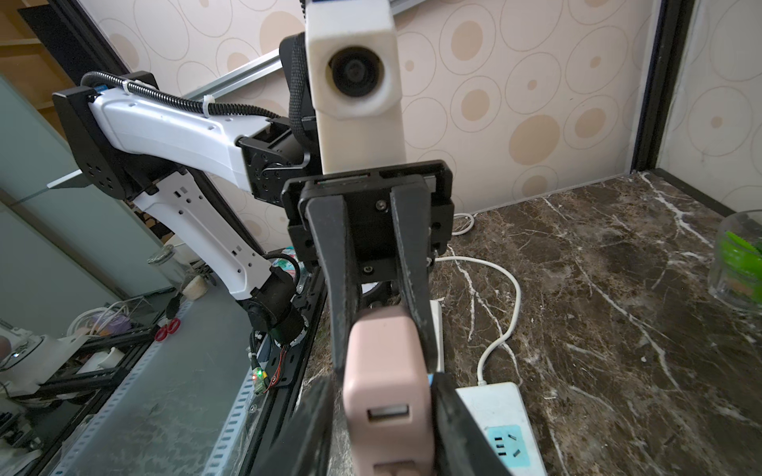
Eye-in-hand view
**Question:** In this picture, the power strip at x=493, y=402 is left of the gripper or right?
**Answer:** right

**Question:** Quick one: in the hand's frame, is the power strip at x=493, y=402 up or down from the tool line, and how far in mm?
**Answer:** down: 214

**Question:** remaining end effector advance to the power strip at x=493, y=402 in mm?
**Answer:** 137

